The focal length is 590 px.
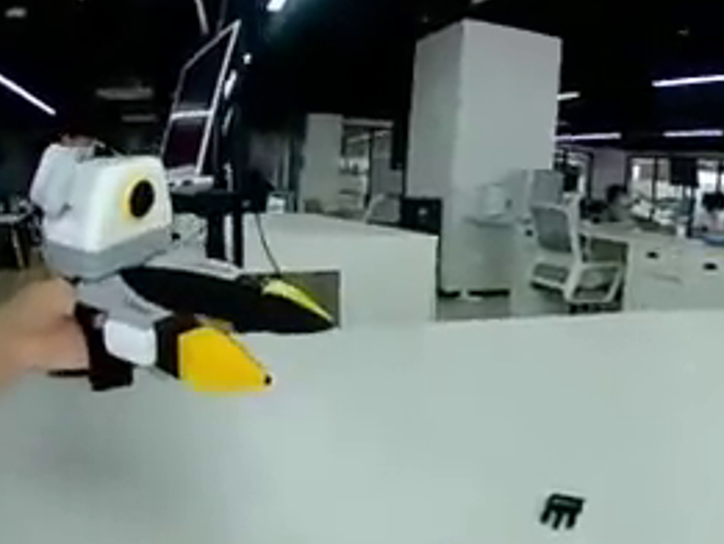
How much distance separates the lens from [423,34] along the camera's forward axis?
220.85 inches

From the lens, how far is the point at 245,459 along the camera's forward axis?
36.0 cm

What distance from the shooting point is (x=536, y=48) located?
16.865 ft

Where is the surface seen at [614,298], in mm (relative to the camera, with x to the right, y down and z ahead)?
(1519, 143, 3310)

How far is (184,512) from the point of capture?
11.46 inches

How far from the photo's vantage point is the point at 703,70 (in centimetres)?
446.4

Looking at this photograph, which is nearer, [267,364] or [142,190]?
[142,190]

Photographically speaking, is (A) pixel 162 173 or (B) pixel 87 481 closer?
(B) pixel 87 481

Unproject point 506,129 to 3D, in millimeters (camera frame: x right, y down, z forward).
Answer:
(1261, -1321, 5116)

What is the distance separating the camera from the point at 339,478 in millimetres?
335

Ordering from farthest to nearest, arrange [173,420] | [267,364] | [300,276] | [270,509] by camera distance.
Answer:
[300,276] > [267,364] > [173,420] > [270,509]

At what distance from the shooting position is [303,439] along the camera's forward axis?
393 millimetres

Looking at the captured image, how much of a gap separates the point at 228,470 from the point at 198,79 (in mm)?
802

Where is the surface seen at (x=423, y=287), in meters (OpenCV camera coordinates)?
(0.244, 0.061, 2.341)

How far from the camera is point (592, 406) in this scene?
0.451 metres

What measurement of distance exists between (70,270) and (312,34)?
5.948 meters

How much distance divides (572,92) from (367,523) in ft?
19.312

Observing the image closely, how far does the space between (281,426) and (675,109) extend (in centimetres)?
544.6

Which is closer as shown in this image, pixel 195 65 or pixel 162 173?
pixel 162 173

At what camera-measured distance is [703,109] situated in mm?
4546

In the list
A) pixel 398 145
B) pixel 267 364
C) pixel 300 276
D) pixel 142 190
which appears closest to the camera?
pixel 142 190

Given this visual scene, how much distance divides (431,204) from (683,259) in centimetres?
274.3

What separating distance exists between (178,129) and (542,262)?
3.106 m
